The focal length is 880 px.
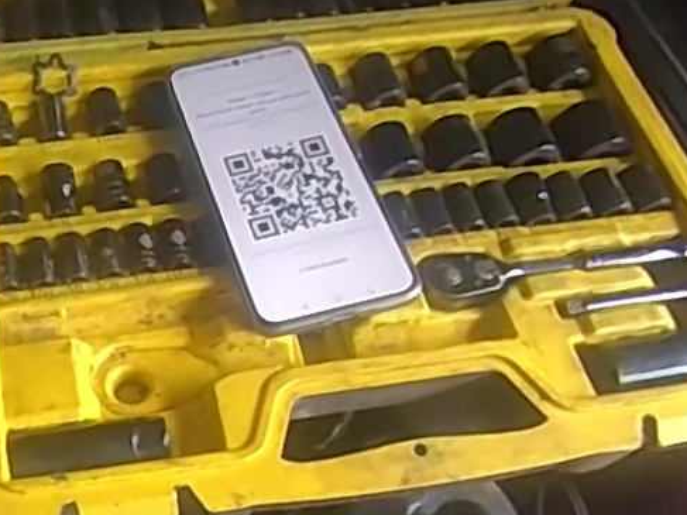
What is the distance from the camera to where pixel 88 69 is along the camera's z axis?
446 mm

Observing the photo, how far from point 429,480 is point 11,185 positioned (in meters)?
0.233

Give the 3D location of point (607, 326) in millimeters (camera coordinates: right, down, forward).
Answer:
(108, 31, 418)

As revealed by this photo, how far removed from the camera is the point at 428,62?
501 millimetres

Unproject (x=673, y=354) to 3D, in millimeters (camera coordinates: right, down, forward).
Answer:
(135, 43, 420)

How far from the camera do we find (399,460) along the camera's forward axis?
1.183 feet

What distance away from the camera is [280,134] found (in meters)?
0.432

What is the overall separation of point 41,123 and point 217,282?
134 millimetres

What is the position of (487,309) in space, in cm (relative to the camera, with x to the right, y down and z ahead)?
(5.9, 2.4, 41.8)

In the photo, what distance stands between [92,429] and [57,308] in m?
0.061

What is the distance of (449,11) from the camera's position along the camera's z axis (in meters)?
0.532

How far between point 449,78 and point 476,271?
0.413 ft

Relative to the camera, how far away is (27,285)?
37.2 centimetres

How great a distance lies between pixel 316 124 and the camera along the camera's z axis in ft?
1.440

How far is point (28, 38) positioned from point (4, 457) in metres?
0.249

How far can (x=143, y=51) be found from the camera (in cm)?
46.1

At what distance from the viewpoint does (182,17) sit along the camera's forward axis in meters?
0.501

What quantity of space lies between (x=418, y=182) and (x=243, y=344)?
0.124 meters
